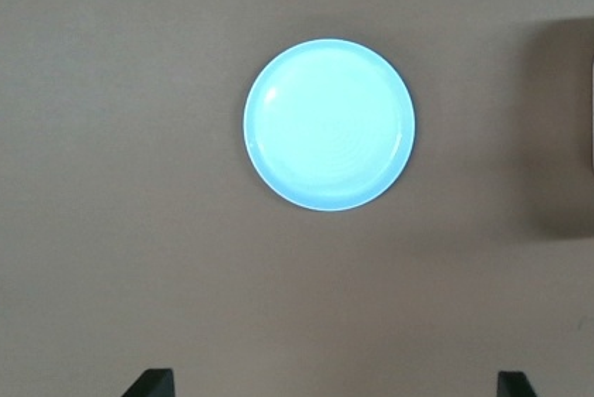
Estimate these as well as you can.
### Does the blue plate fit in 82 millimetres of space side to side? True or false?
false

